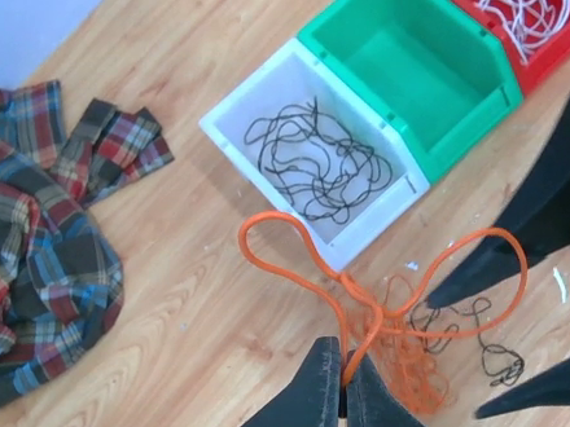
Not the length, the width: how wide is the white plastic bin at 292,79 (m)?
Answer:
0.119
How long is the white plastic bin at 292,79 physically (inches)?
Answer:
7.2
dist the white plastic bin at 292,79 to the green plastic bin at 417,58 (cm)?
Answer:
14.0
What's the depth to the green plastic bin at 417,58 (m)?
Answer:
0.576
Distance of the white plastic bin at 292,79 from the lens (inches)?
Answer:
20.7
